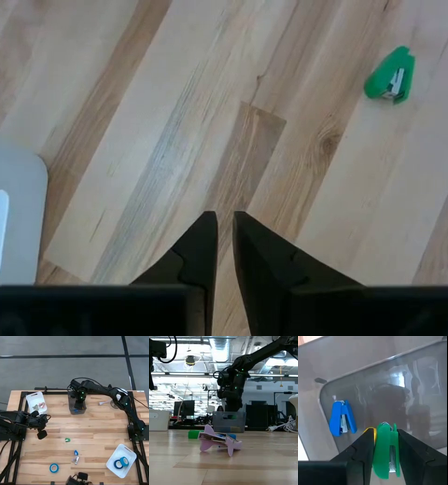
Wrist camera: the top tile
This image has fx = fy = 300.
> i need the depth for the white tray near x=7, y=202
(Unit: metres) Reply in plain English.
The distance from the camera to the white tray near x=7, y=202 is 0.187 metres.
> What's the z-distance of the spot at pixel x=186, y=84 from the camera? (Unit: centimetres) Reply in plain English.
The spot at pixel x=186, y=84 is at a depth of 25.0 centimetres.
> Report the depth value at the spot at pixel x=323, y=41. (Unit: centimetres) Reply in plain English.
The spot at pixel x=323, y=41 has a depth from the camera of 25.5 centimetres.
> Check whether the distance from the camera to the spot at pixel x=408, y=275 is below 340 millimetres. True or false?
True
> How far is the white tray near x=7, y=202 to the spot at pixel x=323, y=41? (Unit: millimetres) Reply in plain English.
The distance from the white tray near x=7, y=202 to the spot at pixel x=323, y=41 is 266 millimetres.
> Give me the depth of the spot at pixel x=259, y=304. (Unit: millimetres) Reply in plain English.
Looking through the camera, the spot at pixel x=259, y=304 is about 76 millimetres away.
